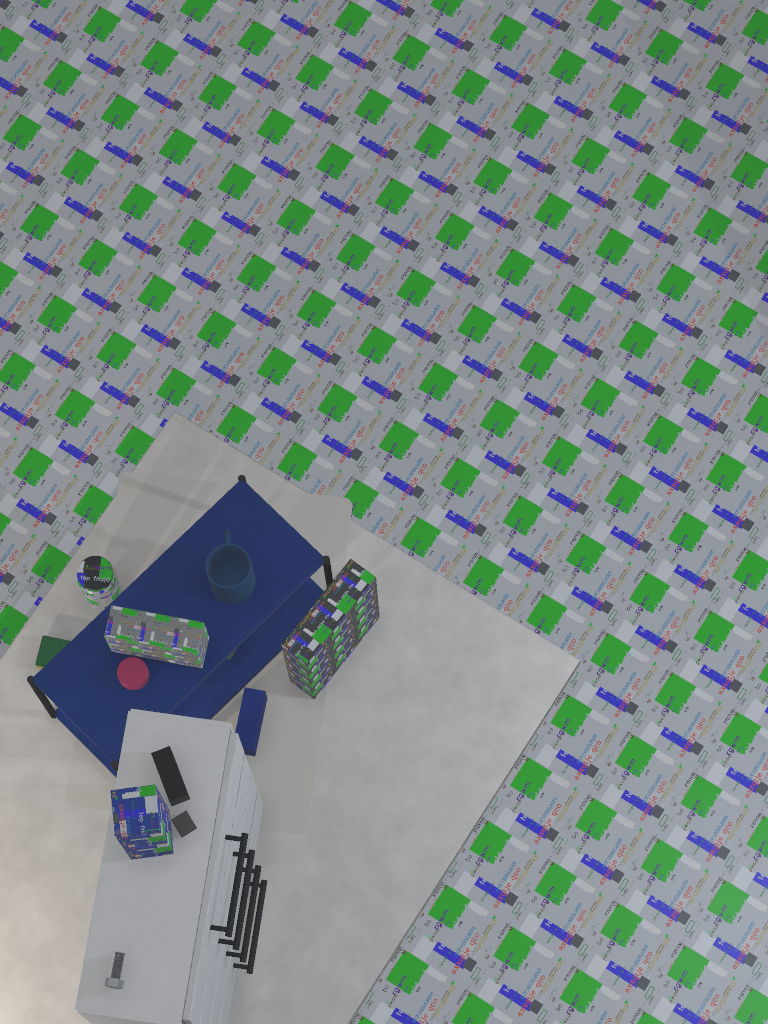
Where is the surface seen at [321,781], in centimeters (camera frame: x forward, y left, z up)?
(477.7, 11.2, -48.5)

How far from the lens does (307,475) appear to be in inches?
227.57

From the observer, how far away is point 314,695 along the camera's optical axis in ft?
15.735

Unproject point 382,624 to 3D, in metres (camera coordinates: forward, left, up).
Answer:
(4.858, 0.003, -0.206)

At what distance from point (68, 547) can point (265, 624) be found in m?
1.020

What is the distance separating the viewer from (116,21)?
6.106m

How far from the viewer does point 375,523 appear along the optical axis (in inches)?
226.20

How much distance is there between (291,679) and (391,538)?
3.225 feet

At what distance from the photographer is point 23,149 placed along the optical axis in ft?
19.745

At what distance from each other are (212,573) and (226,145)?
5.601 feet

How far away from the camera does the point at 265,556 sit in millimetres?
4605

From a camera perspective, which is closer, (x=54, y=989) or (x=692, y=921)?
(x=54, y=989)

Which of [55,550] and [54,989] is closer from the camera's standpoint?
[54,989]

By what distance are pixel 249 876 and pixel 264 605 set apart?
502 millimetres

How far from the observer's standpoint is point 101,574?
476.0cm

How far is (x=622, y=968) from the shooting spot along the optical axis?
545.9cm

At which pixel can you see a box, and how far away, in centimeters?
[142, 822], 389.6 centimeters

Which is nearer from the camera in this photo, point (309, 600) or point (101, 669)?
point (101, 669)
